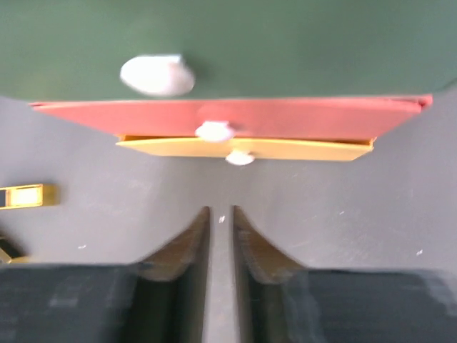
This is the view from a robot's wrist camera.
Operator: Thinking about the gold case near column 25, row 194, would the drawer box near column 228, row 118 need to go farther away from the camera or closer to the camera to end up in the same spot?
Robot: farther
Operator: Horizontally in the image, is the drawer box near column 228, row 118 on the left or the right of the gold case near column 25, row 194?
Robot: right
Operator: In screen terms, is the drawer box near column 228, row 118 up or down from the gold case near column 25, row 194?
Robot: up
